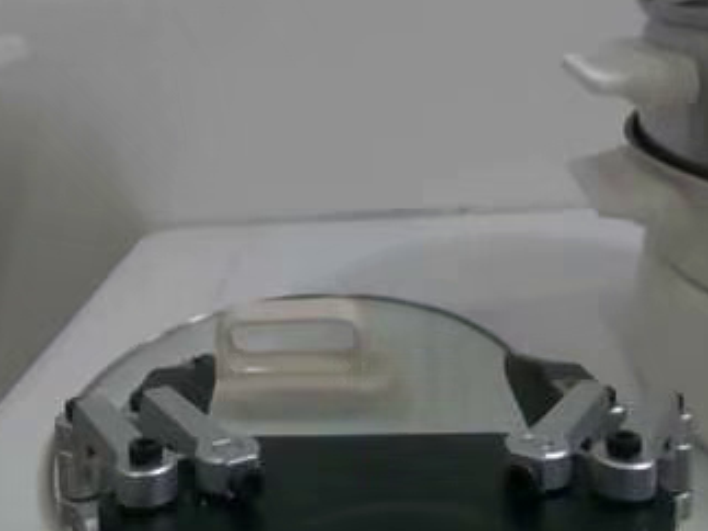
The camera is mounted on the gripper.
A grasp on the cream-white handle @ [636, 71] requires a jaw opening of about 5.4 centimeters.
